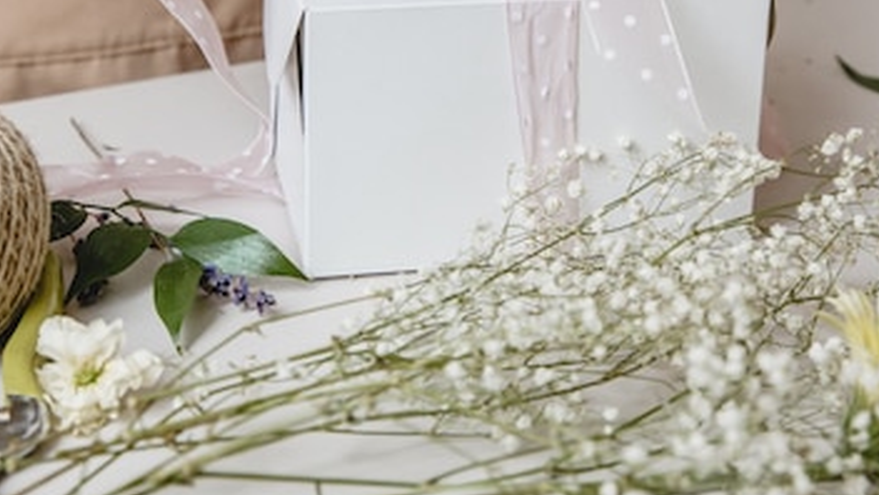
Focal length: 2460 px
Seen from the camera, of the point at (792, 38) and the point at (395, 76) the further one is the point at (792, 38).
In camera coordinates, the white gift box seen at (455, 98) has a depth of 961 mm.
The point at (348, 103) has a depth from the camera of 950 mm.
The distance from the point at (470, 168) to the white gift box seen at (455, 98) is 31 mm.
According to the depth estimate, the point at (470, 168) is 973 mm from the camera.
